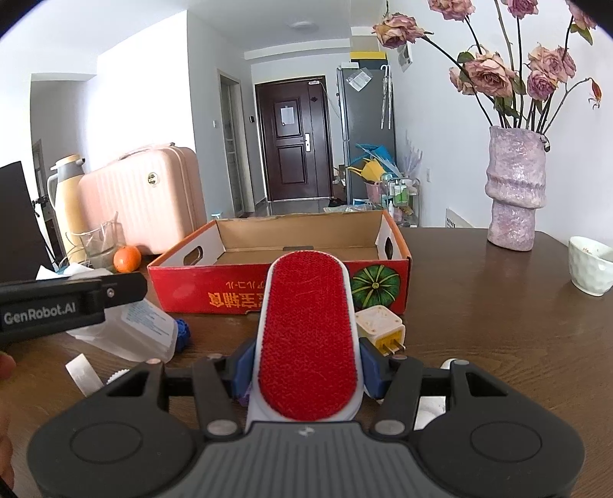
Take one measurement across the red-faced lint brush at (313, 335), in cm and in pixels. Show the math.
Real size ≈ 4.8 cm
Edge pixels: (256, 339), (357, 333)
Size in the image = √((357 - 256)² + (339 - 333)²) = 101 px
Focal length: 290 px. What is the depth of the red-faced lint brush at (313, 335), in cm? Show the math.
Distance = focal length × real size / size in the image = 290 × 4.8 / 101 = 13.8 cm
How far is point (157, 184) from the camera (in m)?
0.499
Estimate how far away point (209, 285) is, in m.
0.330
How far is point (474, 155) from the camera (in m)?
0.979
